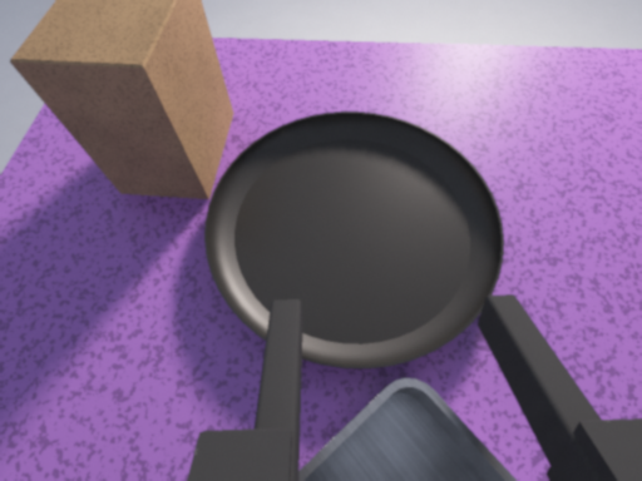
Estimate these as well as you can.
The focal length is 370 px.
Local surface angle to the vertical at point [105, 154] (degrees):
0
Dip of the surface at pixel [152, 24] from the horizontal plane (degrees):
0
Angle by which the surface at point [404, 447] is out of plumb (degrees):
90
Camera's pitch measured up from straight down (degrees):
29
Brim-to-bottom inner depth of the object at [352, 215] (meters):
0.011
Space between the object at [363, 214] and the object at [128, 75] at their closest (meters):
0.008
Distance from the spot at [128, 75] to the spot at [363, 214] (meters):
0.119
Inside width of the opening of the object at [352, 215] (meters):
0.142
